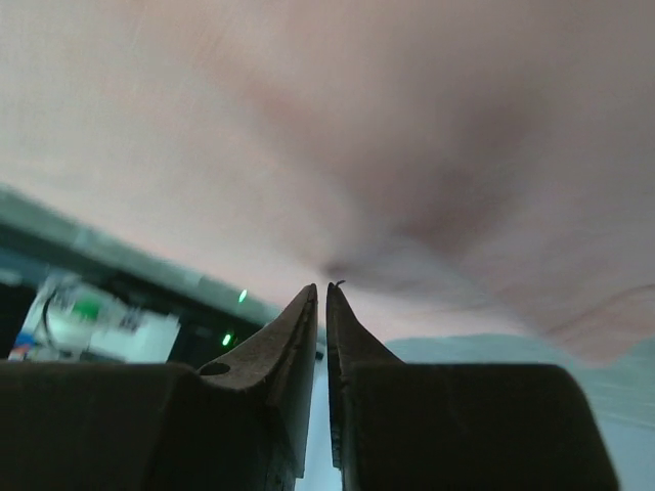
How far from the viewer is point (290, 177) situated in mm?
96

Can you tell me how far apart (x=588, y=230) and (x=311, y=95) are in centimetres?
6.3

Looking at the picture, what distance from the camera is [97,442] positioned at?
30 mm

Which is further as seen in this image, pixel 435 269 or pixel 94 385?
pixel 435 269

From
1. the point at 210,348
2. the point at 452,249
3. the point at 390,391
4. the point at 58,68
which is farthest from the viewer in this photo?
the point at 210,348

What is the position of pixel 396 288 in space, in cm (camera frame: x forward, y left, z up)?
(14.9, -2.2, -1.7)

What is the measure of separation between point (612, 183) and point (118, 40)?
0.089 metres

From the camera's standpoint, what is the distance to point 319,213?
0.110 metres

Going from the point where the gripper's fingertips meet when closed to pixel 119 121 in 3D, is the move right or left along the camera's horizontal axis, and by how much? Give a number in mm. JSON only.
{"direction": "left", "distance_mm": 46}

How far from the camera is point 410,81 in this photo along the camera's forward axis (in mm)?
60

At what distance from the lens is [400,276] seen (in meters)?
0.137

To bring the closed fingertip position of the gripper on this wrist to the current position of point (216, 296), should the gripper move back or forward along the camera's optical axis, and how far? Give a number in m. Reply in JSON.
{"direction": "forward", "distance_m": 0.140}

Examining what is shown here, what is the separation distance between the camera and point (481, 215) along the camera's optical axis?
89 mm

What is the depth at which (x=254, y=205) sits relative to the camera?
0.383 ft

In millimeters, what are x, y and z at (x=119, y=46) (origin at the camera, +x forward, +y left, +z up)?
(71, 39, 35)

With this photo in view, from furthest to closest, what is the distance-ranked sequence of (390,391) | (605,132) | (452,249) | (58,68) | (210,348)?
1. (210,348)
2. (452,249)
3. (58,68)
4. (605,132)
5. (390,391)

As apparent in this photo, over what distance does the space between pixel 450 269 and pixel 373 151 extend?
0.185ft

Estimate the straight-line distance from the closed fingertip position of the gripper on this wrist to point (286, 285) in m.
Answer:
0.040

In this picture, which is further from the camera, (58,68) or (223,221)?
(223,221)

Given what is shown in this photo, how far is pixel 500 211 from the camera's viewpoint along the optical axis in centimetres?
8.5

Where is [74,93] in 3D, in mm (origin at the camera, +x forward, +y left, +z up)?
(89, 59, 34)

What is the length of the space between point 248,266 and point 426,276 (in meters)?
0.081

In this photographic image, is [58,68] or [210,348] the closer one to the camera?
[58,68]

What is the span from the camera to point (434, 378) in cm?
3.3

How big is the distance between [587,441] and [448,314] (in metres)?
0.134

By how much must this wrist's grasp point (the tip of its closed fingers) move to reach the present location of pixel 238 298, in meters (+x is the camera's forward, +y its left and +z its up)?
(0.126, 0.061, -0.019)

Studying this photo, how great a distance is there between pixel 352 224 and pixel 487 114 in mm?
54
